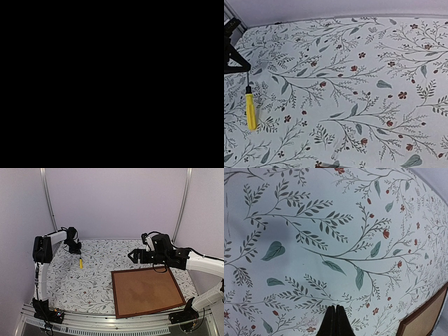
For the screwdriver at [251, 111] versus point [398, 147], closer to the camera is point [398, 147].
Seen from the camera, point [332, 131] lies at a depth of 39.7 centimeters.
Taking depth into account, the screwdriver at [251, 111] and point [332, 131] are 19.8 centimeters apart.
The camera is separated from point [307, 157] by 38.0 centimeters.
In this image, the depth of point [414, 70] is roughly 41.9 centimeters.
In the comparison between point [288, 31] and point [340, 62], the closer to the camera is point [340, 62].
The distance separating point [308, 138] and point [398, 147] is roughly 16.7 centimeters.
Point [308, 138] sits 40.5 centimeters from the camera.
